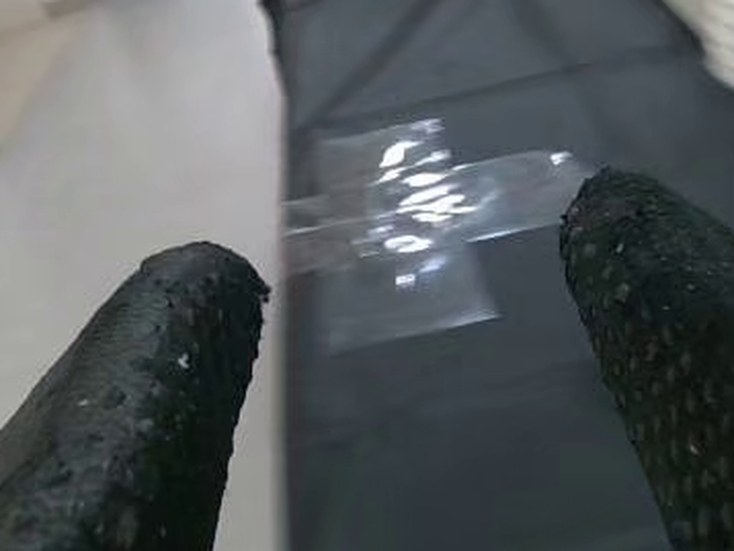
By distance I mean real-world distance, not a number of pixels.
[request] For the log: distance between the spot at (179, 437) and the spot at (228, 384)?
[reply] 1.7 cm
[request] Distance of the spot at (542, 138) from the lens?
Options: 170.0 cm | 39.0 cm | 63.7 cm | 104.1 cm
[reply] 39.0 cm
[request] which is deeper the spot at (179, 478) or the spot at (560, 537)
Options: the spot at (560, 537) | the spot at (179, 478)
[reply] the spot at (560, 537)
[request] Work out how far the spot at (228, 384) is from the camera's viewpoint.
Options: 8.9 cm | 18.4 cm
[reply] 8.9 cm
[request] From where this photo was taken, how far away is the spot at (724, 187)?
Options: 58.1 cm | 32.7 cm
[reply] 32.7 cm
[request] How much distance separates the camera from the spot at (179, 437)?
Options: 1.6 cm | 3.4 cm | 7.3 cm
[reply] 7.3 cm
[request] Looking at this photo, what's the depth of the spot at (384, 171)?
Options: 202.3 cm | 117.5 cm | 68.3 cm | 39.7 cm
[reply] 39.7 cm
